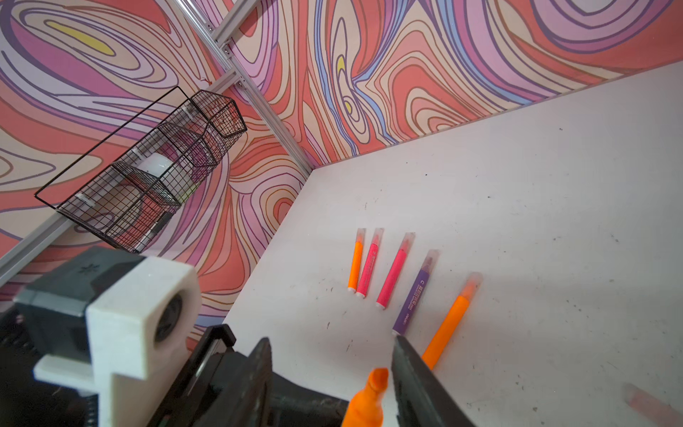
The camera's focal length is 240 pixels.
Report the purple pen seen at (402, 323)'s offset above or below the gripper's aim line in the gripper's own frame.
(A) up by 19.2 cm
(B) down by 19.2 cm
(B) down by 19.2 cm
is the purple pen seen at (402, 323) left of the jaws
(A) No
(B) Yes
(A) No
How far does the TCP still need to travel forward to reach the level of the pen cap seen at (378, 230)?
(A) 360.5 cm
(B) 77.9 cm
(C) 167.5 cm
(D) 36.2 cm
(D) 36.2 cm
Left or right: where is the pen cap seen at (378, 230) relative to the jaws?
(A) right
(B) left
(A) right
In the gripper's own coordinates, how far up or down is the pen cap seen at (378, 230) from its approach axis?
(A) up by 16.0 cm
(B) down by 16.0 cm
(B) down by 16.0 cm
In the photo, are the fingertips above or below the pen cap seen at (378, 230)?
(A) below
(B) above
(A) below
